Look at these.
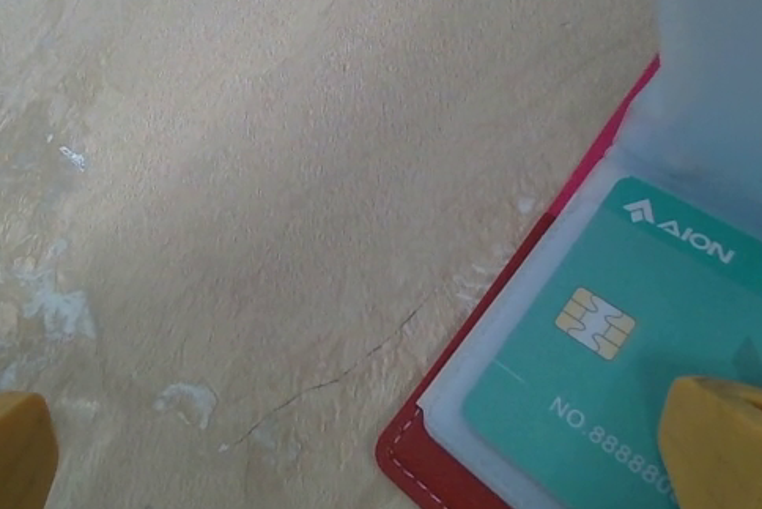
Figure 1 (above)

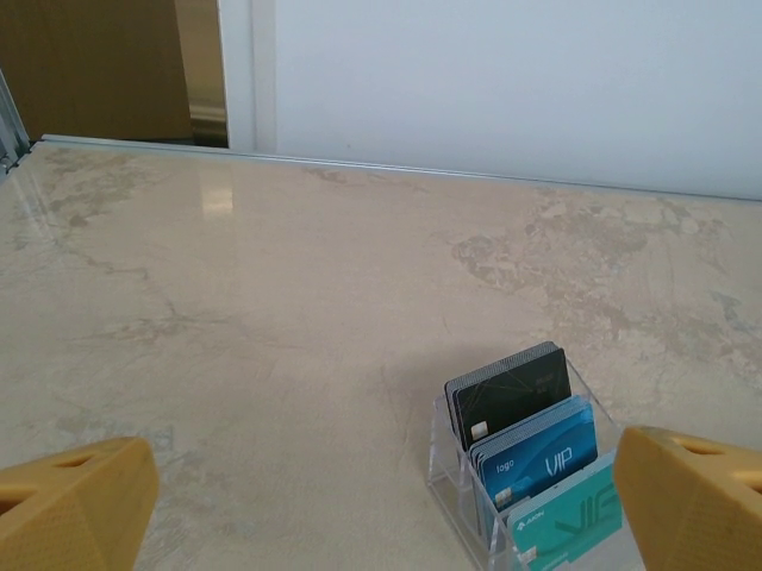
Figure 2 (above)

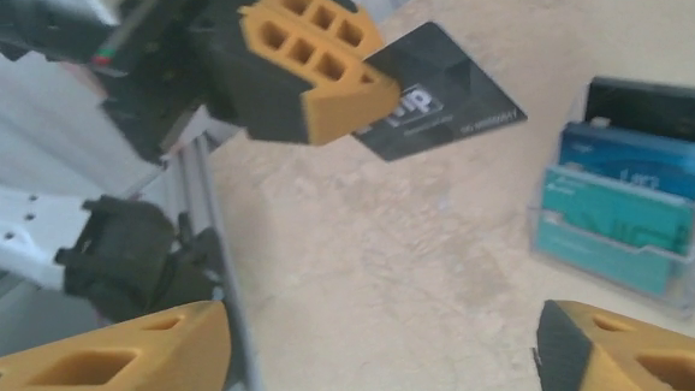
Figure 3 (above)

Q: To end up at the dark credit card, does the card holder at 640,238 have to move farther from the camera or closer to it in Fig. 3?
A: closer
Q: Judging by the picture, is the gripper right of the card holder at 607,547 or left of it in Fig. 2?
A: left
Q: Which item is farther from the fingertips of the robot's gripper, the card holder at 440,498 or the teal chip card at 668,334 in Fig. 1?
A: teal chip card
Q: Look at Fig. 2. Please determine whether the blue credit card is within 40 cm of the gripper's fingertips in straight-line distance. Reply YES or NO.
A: YES
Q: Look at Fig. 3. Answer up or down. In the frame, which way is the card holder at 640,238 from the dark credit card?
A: down
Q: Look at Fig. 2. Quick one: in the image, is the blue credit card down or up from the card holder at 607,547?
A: up
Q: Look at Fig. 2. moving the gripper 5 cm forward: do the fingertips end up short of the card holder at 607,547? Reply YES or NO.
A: YES
